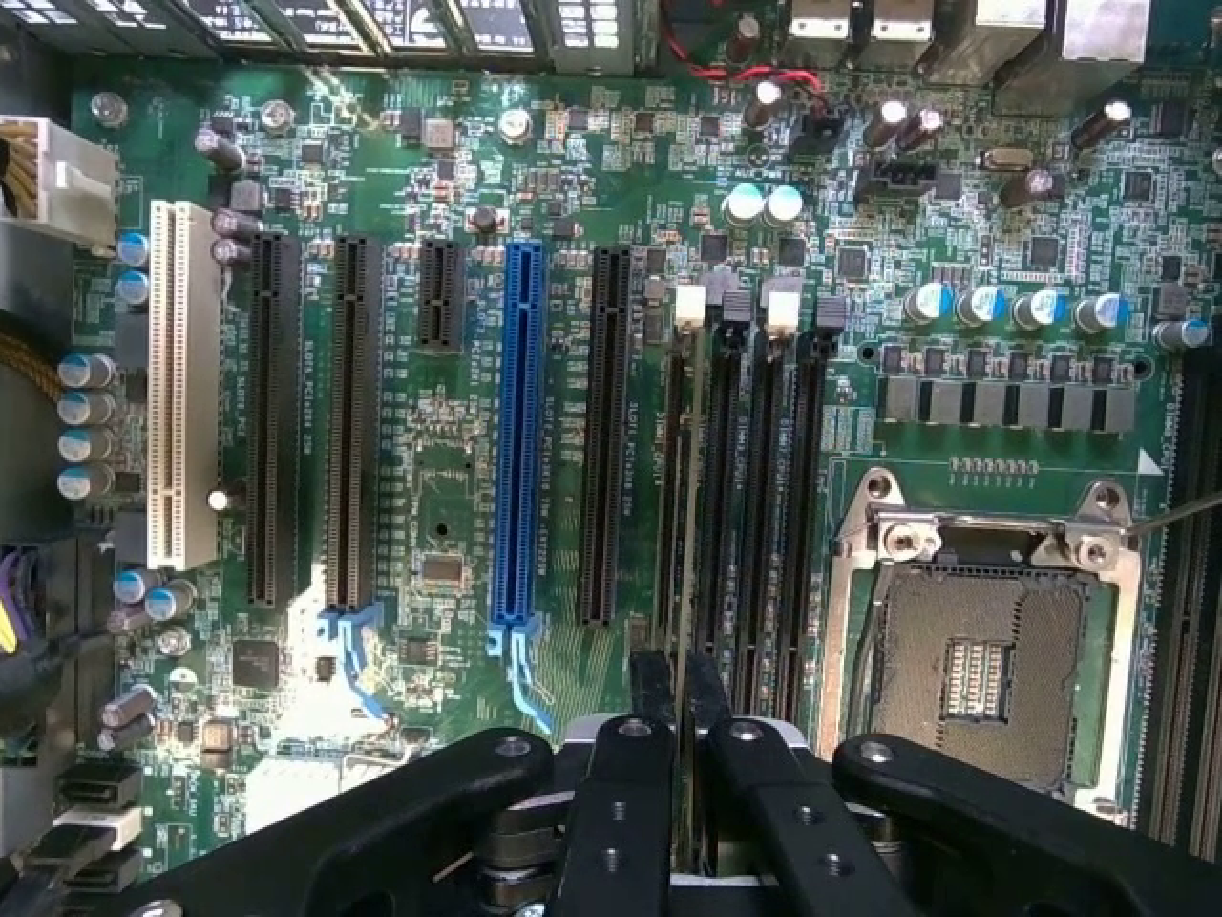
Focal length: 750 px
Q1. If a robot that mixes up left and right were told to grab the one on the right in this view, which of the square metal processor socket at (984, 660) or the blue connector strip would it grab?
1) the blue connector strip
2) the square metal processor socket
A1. 1

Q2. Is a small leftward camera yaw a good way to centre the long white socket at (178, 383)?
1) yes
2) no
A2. 1

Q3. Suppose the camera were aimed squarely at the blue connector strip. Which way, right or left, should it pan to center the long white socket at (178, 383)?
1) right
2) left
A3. 2

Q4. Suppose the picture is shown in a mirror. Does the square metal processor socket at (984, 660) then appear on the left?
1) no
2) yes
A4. 2

